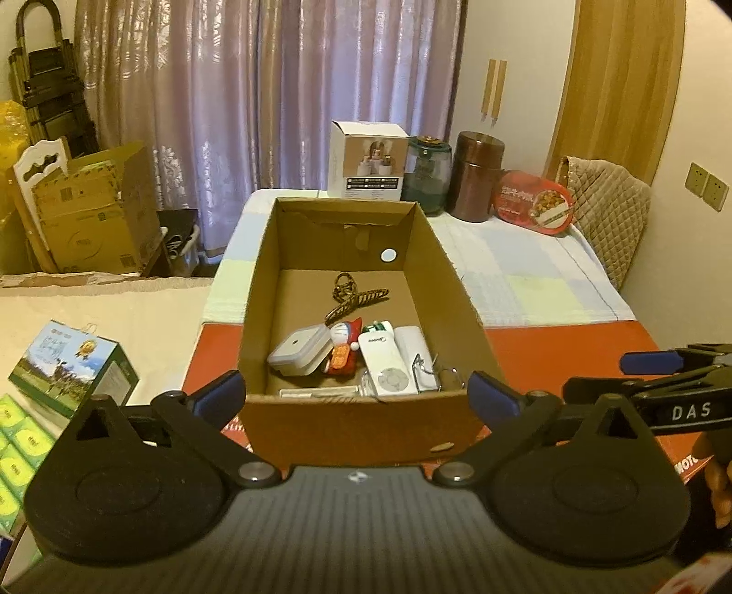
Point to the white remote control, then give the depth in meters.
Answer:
(383, 366), 0.359 meters

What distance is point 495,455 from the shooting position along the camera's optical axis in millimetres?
64

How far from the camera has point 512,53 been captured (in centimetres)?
83.4

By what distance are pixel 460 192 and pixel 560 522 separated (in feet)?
2.48

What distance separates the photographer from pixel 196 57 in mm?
1137

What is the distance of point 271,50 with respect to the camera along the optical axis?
112.4 cm

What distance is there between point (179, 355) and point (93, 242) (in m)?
0.59

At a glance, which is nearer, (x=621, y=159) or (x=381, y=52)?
(x=621, y=159)

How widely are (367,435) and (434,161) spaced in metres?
0.58

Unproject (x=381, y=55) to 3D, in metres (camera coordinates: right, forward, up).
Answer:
(0.104, 1.234, 1.023)

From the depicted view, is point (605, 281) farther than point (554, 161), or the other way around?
point (554, 161)

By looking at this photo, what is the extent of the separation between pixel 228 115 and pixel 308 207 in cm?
123.4

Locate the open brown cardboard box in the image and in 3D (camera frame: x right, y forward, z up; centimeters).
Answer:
(366, 425), at (0.7, 24.9, -10.5)

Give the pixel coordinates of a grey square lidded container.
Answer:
(300, 350)

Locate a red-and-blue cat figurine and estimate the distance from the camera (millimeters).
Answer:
(344, 344), 387 millimeters

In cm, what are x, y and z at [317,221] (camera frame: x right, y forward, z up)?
(-5.9, 49.7, 10.1)

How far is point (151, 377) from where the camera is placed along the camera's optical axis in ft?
2.17

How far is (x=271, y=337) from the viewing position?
435 millimetres

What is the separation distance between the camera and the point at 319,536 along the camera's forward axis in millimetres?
43

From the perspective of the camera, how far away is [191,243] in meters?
1.50

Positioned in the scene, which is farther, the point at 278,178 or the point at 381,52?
the point at 278,178
